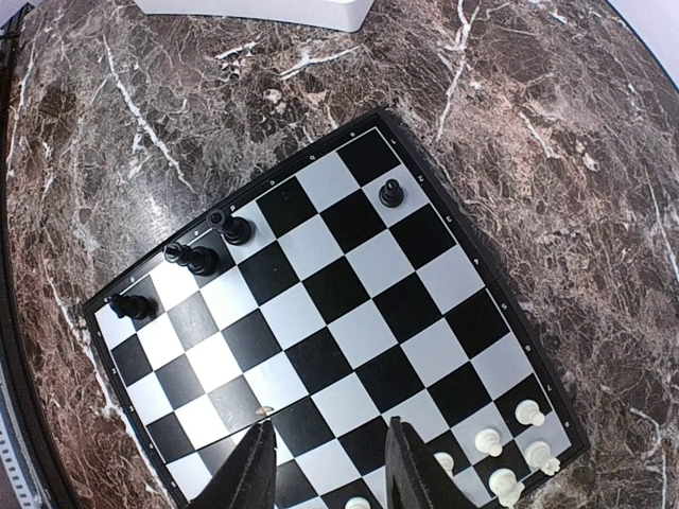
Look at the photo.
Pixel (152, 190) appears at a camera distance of 271 mm.
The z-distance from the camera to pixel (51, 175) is 296 mm.
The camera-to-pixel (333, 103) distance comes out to 261 mm.
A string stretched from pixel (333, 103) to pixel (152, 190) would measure 161 mm.
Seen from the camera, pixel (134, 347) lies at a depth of 234 mm.
